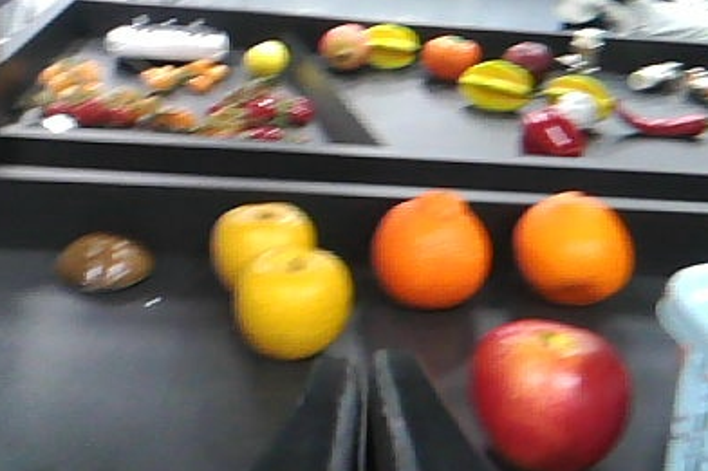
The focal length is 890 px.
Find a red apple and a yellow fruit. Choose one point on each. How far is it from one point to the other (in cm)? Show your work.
Red apple: at (549, 381), depth ~ 53.3 cm
Yellow fruit: at (291, 293), depth ~ 63.9 cm
Offset across the image ~ 16.8 cm
Depth offset = 63.9 - 53.3 = 10.6 cm
Straight-line distance = sqrt(offset across the image**2 + depth offset**2) = sqrt(16.8**2 + 10.6**2) = 19.9 cm
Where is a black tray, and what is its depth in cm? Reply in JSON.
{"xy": [400, 129], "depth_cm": 123.3}
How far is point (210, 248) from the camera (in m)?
0.806
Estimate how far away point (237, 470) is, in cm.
53.7
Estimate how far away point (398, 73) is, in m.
1.543
